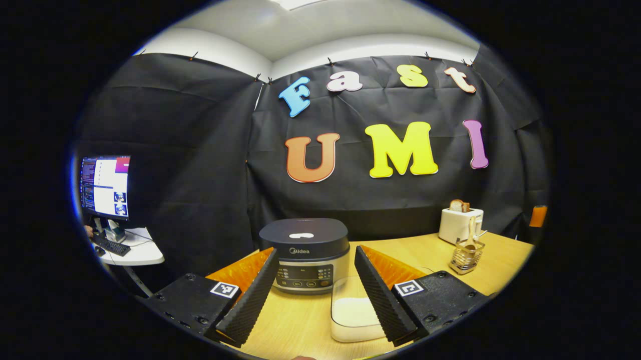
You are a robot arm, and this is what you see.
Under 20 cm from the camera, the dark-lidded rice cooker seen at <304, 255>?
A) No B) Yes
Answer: A) No
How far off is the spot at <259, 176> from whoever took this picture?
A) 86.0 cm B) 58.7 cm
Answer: A) 86.0 cm
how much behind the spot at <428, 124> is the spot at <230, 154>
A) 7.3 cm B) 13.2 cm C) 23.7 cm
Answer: C) 23.7 cm
